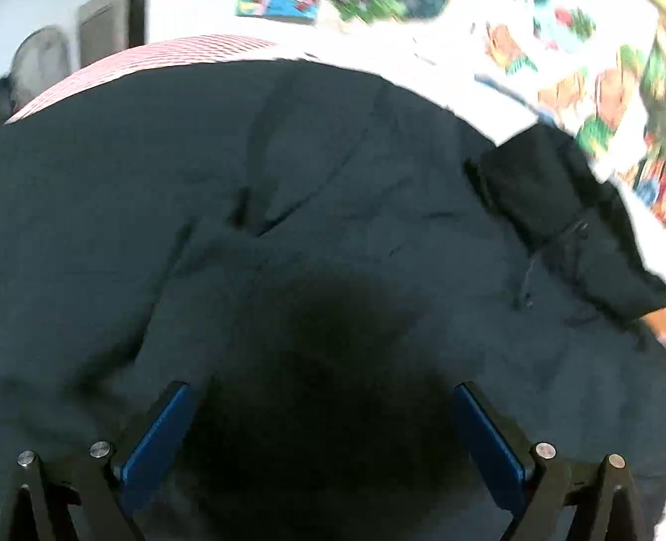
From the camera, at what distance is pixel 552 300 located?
220 millimetres

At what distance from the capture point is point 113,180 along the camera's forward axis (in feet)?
0.444

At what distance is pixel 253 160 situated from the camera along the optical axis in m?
0.176

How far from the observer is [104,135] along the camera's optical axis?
135mm

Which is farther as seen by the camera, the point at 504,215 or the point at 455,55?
the point at 455,55

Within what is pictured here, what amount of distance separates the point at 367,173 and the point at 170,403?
0.582 feet

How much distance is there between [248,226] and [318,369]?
0.087m

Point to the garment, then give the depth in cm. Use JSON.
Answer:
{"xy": [267, 185], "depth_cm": 17.8}

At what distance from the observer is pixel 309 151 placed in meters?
0.197

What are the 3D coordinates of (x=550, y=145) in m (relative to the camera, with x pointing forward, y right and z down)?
(0.200, 0.188, -0.113)

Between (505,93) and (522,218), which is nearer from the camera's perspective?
(522,218)

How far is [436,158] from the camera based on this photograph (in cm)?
23.0

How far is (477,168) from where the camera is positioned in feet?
0.829

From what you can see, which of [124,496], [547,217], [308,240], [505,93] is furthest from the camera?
[505,93]

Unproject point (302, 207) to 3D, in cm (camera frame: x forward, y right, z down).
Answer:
(17.9, -1.8, -3.8)

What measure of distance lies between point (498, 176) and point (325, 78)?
17.3cm

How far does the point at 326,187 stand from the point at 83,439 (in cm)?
19.6

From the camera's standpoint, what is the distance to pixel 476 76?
0.408 metres
